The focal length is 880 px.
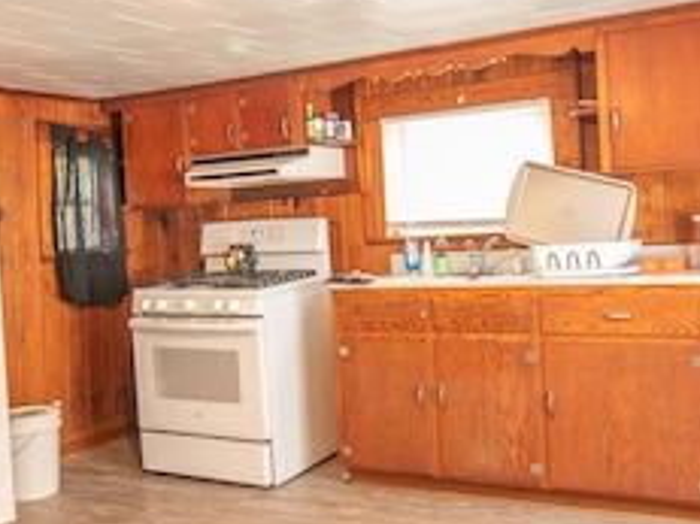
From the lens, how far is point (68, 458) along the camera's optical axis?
504cm

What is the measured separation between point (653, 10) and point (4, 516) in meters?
3.50

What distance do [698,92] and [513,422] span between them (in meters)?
1.61

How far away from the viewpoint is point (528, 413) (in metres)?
3.79

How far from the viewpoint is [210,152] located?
16.3 ft

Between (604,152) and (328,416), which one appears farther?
(328,416)

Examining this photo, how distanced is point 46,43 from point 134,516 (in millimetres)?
2130

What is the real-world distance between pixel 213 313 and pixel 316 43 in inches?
54.8

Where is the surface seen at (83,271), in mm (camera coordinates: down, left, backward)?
(48, 1578, -5150)

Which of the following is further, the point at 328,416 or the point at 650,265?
the point at 328,416

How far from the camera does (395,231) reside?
15.6 ft

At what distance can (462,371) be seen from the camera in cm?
395

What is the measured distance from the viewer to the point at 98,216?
17.3 feet

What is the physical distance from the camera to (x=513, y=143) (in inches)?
173

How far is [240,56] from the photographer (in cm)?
427

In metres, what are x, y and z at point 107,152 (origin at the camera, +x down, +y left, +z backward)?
(-0.68, 1.49, -5.34)

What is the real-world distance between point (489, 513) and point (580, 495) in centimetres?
39

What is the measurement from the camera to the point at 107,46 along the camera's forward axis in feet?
12.8

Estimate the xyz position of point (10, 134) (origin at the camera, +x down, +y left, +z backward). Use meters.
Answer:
(-0.72, 1.91, -4.88)

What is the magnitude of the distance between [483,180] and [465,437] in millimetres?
1330

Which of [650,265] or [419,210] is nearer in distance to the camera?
[650,265]
